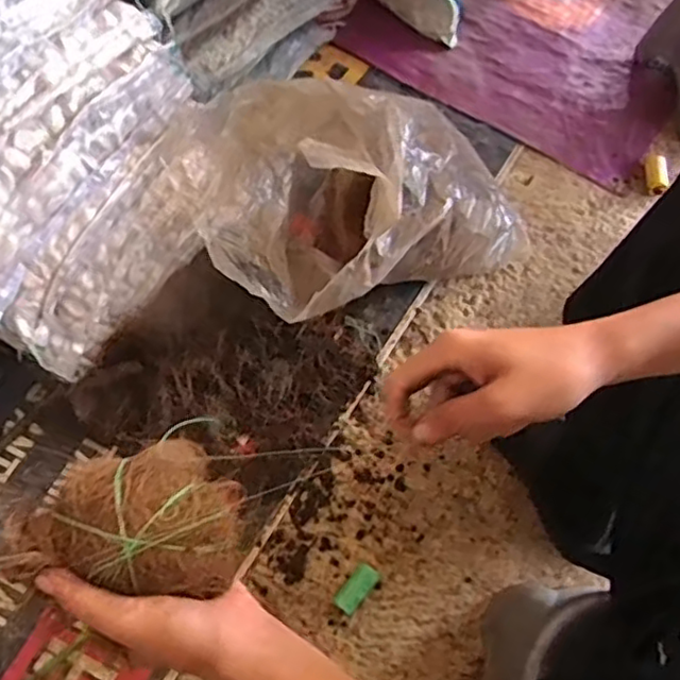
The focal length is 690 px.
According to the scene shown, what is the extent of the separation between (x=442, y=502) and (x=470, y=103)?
1.847ft

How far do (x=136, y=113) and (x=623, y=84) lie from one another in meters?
0.691

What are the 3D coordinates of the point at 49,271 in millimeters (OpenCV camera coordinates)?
(-286, -67, 677)

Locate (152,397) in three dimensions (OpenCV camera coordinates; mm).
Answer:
(-201, 62, 739)

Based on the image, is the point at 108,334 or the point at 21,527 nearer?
the point at 21,527

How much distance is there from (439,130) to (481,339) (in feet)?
1.506

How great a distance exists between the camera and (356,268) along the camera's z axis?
703mm

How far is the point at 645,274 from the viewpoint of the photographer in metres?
0.571

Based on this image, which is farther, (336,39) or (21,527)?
(336,39)

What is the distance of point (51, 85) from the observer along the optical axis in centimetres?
60.6

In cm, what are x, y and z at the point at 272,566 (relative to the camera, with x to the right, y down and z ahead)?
(-7.1, 24.0, 72.8)

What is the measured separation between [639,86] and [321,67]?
18.15 inches

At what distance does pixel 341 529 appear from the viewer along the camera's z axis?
738 mm

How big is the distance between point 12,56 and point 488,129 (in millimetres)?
615

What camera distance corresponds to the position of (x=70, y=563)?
379mm

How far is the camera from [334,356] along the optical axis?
798 millimetres

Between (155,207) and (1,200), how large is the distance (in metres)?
0.177

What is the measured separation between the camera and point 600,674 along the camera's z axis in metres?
0.496

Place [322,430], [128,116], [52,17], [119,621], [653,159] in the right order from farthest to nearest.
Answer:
[653,159] → [322,430] → [128,116] → [52,17] → [119,621]

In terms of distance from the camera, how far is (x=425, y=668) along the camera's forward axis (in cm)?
69.5

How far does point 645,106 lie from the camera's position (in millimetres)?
994

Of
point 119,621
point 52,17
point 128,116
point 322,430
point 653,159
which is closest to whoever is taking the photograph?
point 119,621
